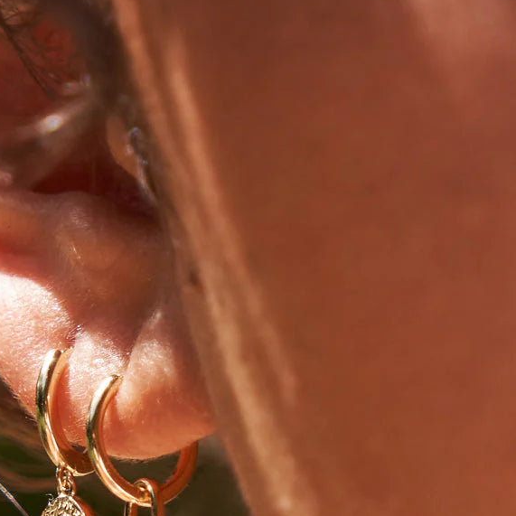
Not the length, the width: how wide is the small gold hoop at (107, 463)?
11 millimetres
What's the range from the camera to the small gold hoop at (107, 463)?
153 millimetres
